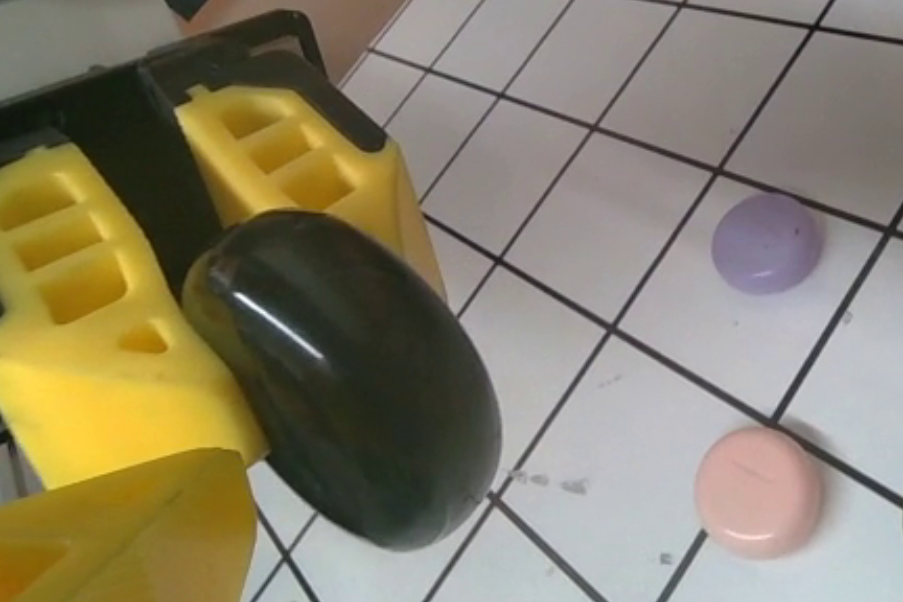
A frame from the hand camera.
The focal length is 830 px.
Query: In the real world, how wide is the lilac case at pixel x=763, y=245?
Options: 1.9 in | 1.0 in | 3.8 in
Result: 1.9 in
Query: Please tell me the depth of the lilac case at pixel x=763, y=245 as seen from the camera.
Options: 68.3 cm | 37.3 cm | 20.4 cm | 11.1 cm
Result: 37.3 cm
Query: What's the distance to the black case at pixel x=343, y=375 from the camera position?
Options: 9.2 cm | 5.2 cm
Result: 9.2 cm
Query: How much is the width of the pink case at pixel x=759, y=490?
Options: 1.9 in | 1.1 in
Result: 1.9 in
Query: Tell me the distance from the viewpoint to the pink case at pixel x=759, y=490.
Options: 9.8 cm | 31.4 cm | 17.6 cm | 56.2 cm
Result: 31.4 cm
